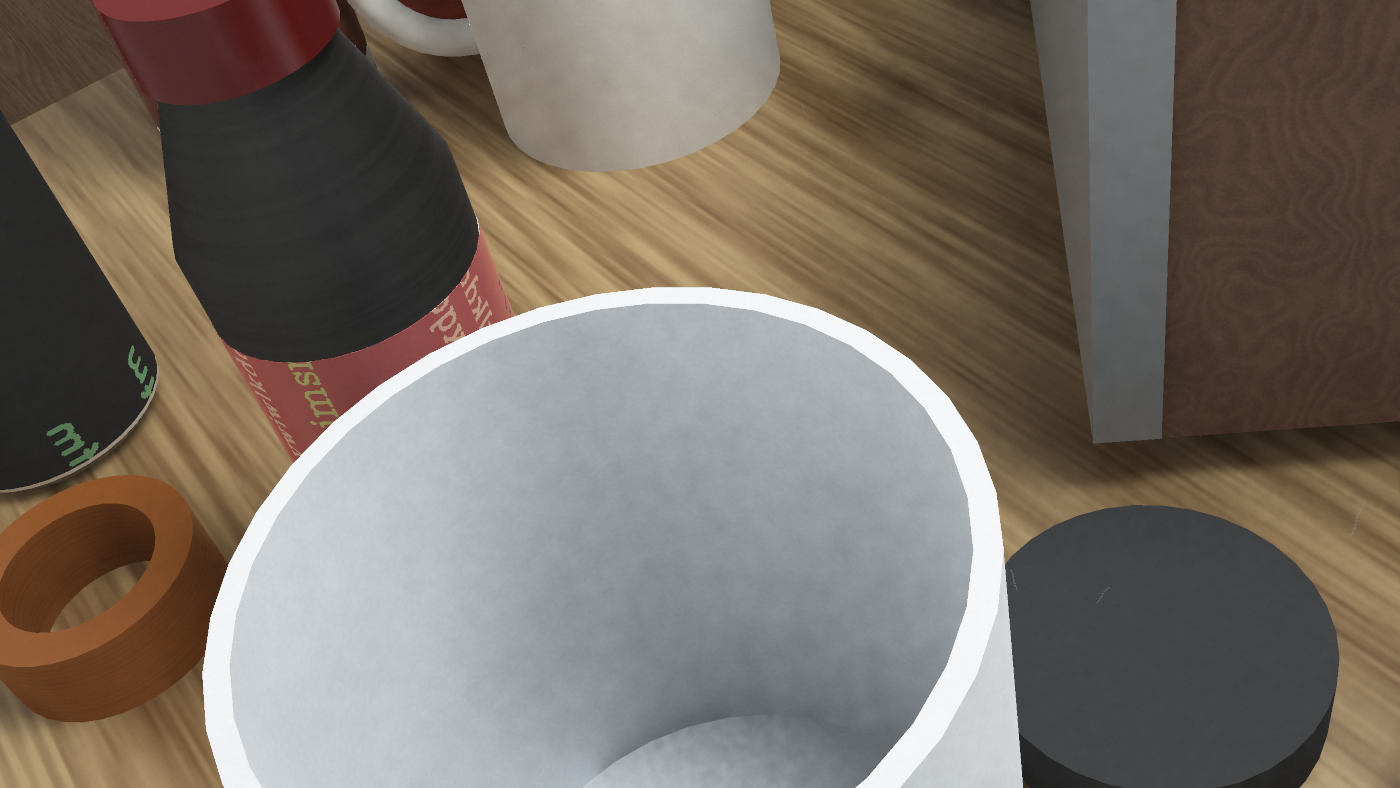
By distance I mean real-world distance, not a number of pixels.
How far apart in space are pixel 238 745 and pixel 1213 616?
6.13 inches

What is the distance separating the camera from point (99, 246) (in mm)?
404

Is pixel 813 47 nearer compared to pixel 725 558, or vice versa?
pixel 725 558

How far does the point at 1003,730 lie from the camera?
156 mm

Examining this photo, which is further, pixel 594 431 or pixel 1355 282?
pixel 1355 282

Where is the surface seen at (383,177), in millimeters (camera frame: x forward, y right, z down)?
(213, -46, -31)

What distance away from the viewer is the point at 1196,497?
0.272m

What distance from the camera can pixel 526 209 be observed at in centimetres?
37.7

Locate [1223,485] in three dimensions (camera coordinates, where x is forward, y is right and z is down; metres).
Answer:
(0.272, 0.097, 0.017)

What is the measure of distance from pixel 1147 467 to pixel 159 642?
0.628 ft

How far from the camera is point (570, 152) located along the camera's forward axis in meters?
0.380

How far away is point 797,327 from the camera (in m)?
0.179

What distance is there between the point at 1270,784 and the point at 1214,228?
86mm

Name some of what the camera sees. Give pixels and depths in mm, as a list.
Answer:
- cap (1167, 654): 233 mm

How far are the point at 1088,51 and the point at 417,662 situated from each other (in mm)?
128

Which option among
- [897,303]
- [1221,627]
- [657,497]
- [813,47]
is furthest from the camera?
[813,47]

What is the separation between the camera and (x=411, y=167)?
217 mm

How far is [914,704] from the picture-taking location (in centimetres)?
22.6
